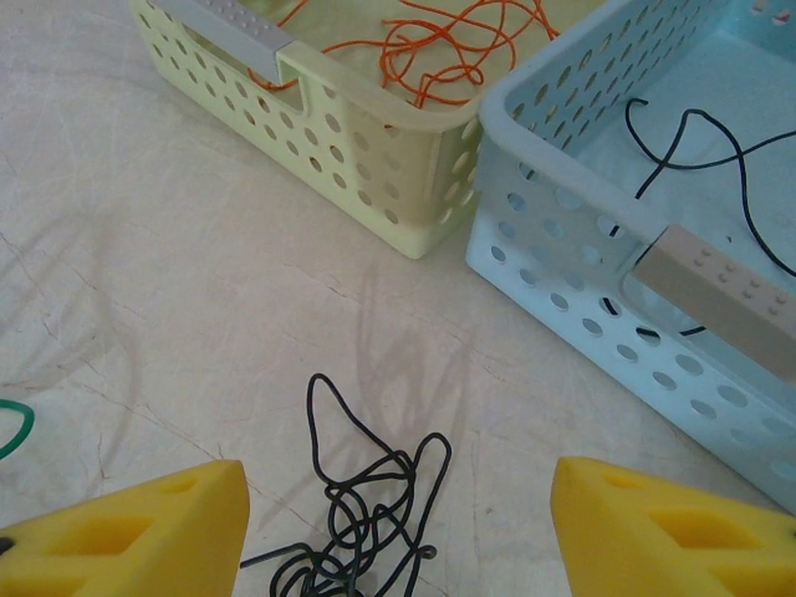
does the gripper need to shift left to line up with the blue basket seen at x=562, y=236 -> No.
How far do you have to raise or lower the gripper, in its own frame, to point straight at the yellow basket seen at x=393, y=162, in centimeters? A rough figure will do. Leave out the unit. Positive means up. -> 4
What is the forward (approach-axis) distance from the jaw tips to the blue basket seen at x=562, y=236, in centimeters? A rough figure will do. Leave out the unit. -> 8
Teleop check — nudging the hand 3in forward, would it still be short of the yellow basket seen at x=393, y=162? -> Yes.
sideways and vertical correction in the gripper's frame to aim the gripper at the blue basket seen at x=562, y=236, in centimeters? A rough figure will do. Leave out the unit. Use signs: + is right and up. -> 5, 2
